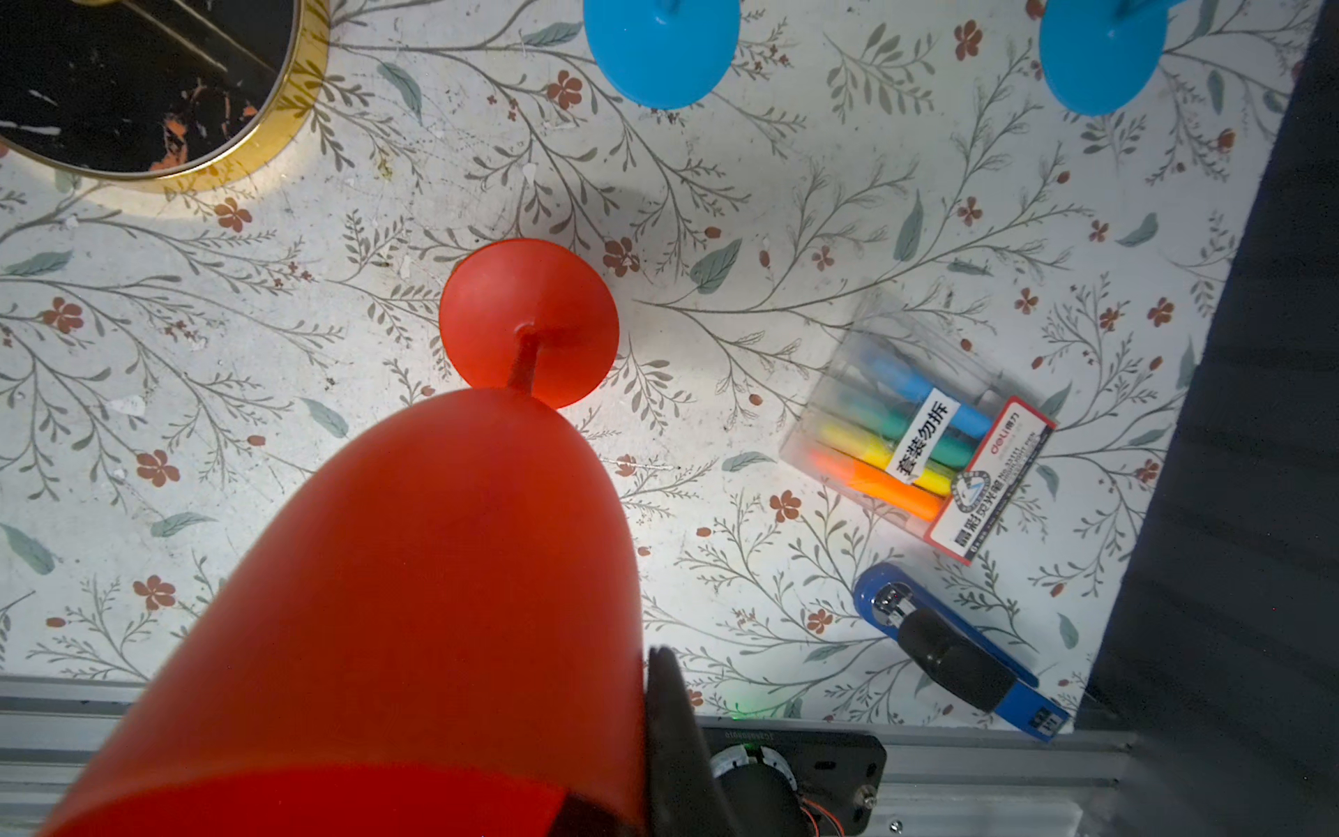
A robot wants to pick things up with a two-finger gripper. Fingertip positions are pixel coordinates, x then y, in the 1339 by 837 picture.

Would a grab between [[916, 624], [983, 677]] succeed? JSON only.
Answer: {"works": false, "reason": "too_narrow"}

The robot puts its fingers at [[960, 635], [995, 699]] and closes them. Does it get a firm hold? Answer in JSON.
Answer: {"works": false, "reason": "too_narrow"}

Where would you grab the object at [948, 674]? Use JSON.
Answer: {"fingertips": [[944, 695], [996, 632]]}

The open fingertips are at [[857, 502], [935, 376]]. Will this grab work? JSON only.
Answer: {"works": true}

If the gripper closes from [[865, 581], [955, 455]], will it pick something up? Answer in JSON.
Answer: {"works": false, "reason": "finger_hits_object"}

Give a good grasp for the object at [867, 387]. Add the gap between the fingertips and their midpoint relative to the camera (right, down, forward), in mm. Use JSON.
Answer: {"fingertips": [[865, 513], [949, 374]], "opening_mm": 90, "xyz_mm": [154, 20, 276]}

